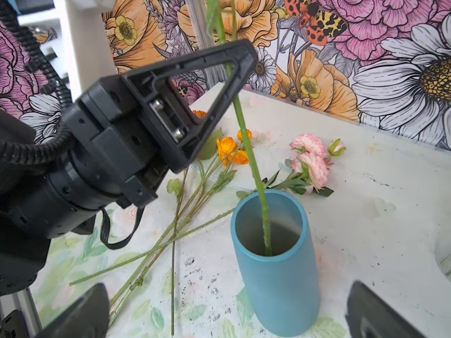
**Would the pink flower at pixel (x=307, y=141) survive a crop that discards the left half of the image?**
yes

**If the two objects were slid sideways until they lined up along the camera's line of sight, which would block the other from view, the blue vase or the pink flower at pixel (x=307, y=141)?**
the blue vase

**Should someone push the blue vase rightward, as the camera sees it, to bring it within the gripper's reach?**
no

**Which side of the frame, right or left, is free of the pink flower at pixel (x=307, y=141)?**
left

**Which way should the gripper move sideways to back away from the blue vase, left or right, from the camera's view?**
left

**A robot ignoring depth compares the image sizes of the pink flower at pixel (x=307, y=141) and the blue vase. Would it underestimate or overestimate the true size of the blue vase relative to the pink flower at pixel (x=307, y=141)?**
overestimate

